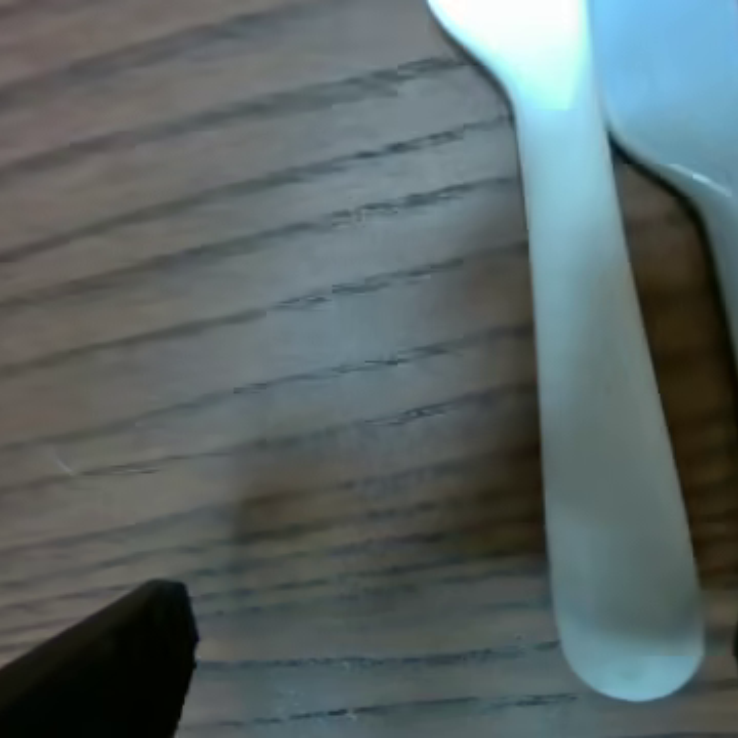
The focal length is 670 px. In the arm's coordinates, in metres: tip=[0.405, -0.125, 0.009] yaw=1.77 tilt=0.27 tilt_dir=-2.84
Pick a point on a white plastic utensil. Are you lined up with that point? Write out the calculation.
White plastic utensil: pixel (630, 616)
Going straight down, the gripper lands at: (459, 564)
Offset right in the image ≈ 0.028 m
Offset up in the image ≈ -0.008 m
Image right, in the arm's axes = (cos(yaw), sin(yaw)) = (cos(1.77), sin(1.77)) = (-0.198, 0.980)
Image up, in the arm's axes = (-sin(yaw), cos(yaw)) = (-0.980, -0.198)
Move = offset right · image right + offset up · image up = 0.028 · (-0.198, 0.980) + (-0.008) · (-0.980, -0.198) = (0.002, 0.029) m
Goal = tip + move = (0.405, -0.125) + (0.002, 0.029) = (0.407, -0.096) m
Length of the move = √(0.002² + 0.029²) = 0.029 m
Lined up (within 0.02 m)? 0.029 ≥ 0.02, so no
